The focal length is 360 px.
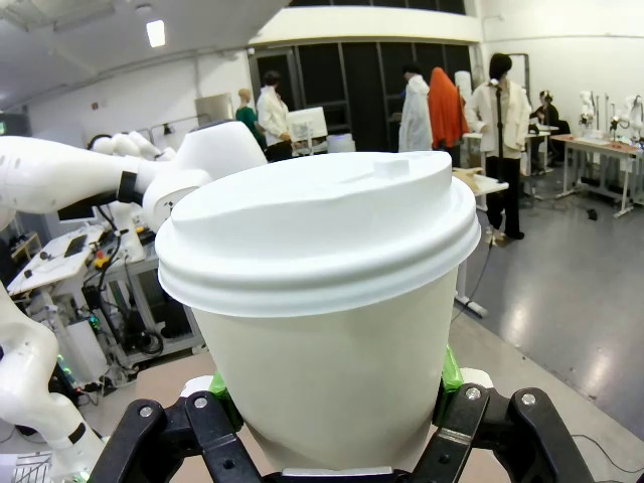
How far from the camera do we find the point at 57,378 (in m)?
1.747

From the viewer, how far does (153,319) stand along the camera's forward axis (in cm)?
227.8

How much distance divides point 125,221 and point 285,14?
523.7 cm

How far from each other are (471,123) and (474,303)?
1.733 meters

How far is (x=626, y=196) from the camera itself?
11.673ft

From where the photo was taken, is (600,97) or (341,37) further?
(341,37)

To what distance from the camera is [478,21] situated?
6.559 m

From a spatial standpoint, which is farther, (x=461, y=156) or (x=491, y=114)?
(x=461, y=156)

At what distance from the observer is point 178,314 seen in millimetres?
2387

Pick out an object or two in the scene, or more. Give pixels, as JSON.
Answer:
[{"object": "lidded cup", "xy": [322, 303]}]

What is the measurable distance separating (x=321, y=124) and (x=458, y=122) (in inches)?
75.30

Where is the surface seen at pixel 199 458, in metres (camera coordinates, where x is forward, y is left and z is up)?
(0.579, 0.227, -0.386)

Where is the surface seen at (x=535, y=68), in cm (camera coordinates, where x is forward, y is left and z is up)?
(541.3, -396.9, 336.7)

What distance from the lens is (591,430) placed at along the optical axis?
118.6cm

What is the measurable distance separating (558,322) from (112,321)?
9.592 ft

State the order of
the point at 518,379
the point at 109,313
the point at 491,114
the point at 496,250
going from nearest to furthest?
the point at 518,379, the point at 109,313, the point at 491,114, the point at 496,250

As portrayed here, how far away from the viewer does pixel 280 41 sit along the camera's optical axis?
5640 mm

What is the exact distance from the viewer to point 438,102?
432.7cm
